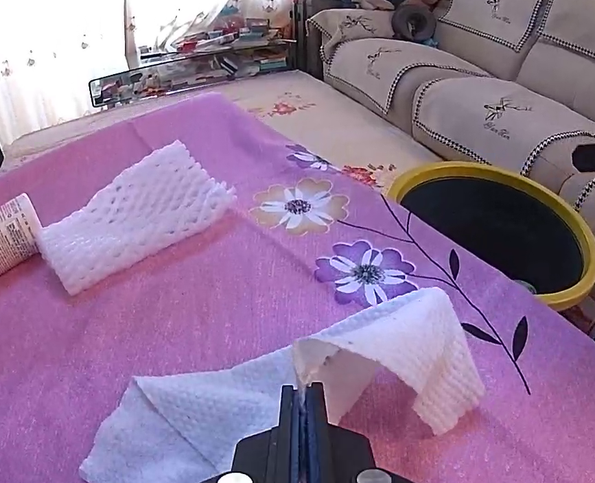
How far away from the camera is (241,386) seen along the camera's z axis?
18.9cm

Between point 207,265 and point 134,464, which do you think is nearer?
point 134,464

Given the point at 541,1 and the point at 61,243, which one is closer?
the point at 61,243

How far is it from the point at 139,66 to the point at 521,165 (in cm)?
225.7

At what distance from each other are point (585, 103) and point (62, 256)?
5.851ft

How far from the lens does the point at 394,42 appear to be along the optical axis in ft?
6.101

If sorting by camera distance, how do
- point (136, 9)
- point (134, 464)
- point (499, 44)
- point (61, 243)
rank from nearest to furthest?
point (134, 464) < point (61, 243) < point (499, 44) < point (136, 9)

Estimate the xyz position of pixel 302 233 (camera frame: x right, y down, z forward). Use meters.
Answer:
(0.003, -0.006, 0.298)

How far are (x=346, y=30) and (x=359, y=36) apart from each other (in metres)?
0.072

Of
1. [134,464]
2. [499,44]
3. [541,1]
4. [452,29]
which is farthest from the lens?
[452,29]

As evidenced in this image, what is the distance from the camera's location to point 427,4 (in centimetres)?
212.6

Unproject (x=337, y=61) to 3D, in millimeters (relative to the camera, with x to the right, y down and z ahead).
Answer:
(203, -938, 2046)

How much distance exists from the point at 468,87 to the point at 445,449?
149.1cm

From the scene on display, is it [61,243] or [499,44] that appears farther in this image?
[499,44]

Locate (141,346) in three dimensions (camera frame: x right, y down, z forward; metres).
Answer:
(-0.088, 0.057, 0.220)

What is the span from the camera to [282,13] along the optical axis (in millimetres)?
2597

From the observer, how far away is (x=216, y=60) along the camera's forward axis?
2372mm

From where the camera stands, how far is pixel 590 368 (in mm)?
201

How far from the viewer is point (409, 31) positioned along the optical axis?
2061 mm

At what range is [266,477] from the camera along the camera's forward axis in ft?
0.260

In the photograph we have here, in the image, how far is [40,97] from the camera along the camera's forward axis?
2252 millimetres

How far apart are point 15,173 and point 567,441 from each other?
49.9 centimetres

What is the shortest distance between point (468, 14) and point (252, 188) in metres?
2.118
